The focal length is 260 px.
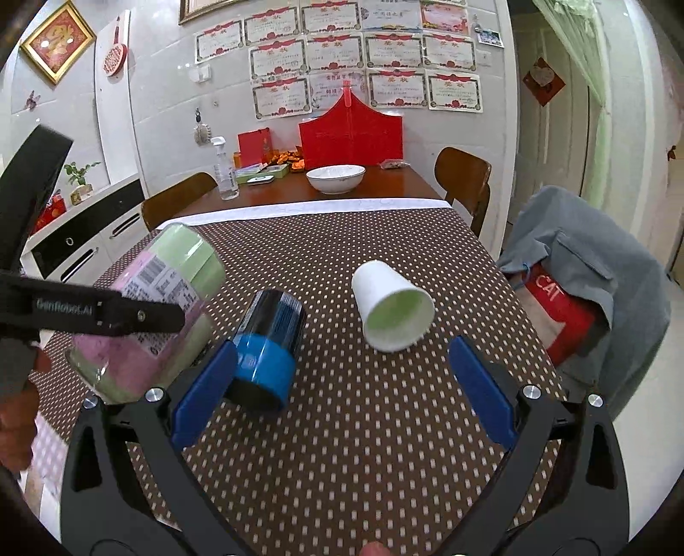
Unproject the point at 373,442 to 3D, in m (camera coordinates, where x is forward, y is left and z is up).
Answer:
(0.178, -0.024, -0.144)

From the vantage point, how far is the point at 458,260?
386mm

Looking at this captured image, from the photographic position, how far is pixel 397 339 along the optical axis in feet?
0.87

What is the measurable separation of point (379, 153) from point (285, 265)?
2.533 feet

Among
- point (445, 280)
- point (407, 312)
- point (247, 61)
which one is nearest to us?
point (407, 312)

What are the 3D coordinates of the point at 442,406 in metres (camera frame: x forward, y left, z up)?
(0.198, -0.088, -0.126)

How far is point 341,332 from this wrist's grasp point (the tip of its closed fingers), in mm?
163

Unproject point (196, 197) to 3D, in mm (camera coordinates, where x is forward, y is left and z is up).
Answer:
(947, 605, 276)

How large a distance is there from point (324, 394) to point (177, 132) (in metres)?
1.52

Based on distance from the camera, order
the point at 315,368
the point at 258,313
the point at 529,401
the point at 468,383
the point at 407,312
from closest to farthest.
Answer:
the point at 529,401 → the point at 468,383 → the point at 258,313 → the point at 315,368 → the point at 407,312

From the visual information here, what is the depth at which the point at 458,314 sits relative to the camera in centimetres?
29.4

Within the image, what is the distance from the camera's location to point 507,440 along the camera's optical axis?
5.7cm

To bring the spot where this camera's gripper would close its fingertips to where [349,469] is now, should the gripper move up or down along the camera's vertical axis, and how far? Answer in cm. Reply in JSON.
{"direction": "down", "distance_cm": 12.2}

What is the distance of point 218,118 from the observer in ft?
3.56

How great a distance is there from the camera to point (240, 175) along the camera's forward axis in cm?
97.7

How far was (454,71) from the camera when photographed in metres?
0.93

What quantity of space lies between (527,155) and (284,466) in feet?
8.31

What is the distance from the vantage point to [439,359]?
24.4 cm

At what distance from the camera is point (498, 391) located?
2.76 inches

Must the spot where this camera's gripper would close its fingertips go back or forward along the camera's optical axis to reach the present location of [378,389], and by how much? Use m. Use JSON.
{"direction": "forward", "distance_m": 0.094}

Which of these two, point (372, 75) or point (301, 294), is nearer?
point (301, 294)

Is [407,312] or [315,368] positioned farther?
[407,312]

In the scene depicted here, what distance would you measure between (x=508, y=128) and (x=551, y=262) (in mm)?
1013

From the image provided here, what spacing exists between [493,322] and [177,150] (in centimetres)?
158.3

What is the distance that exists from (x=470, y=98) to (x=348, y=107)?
2.130ft

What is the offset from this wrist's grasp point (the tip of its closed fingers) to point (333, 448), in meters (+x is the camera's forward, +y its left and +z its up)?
(0.047, 0.009, -0.112)

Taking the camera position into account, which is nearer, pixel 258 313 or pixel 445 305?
pixel 258 313
